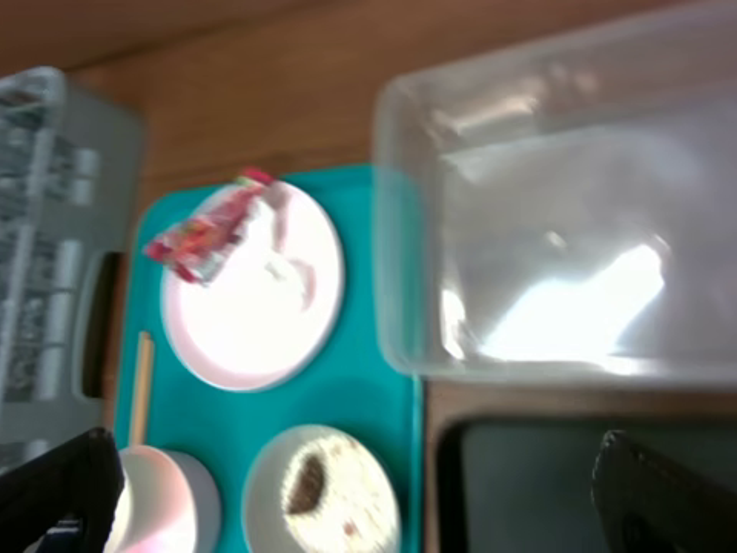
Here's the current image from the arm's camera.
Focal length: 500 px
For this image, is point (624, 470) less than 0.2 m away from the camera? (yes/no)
Yes

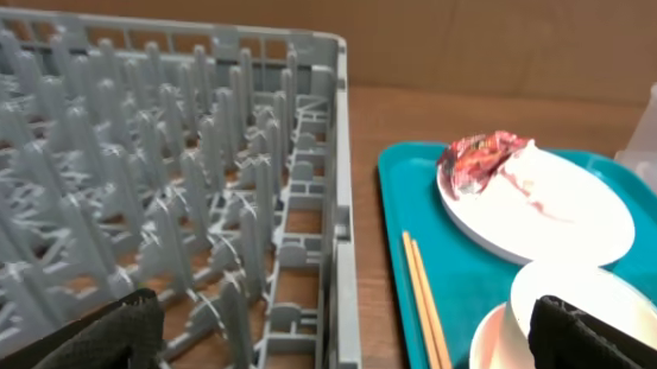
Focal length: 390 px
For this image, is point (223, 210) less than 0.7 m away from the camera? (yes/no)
Yes

